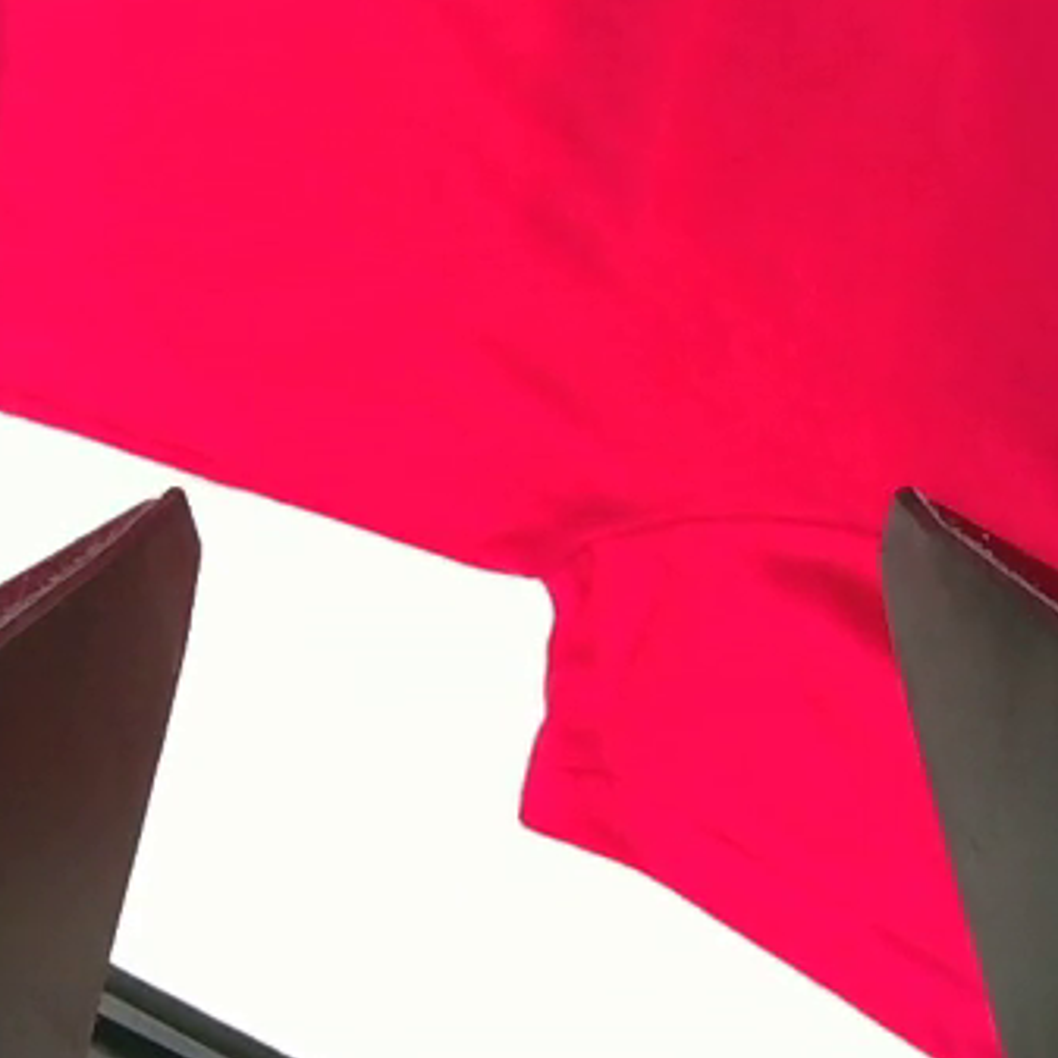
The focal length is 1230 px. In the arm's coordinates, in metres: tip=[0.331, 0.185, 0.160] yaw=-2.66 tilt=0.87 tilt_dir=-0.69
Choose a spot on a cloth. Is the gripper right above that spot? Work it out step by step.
Cloth: pixel (579, 95)
Spot straight below the gripper: (804, 397)
Error right in the picture ≈ -0.055 m
Error up in the picture ≈ 0.070 m
Picture right, in the arm's axes = (cos(yaw), sin(yaw)) = (cos(-2.66), sin(-2.66)) = (-0.886, -0.463)
Picture up, in the arm's axes = (-sin(yaw), cos(yaw)) = (0.463, -0.886)
Move = error right × picture right + error up × picture up = -0.055 × (-0.886, -0.463) + 0.070 × (0.463, -0.886) = (0.081, -0.037) m
Target = tip + move = (0.331, 0.185) + (0.081, -0.037) = (0.412, 0.148) m
Length of the move = √(0.081² + (-0.037)²) = 0.089 m
Lined up (within 0.02 m)? 0.089 ≥ 0.02, so no
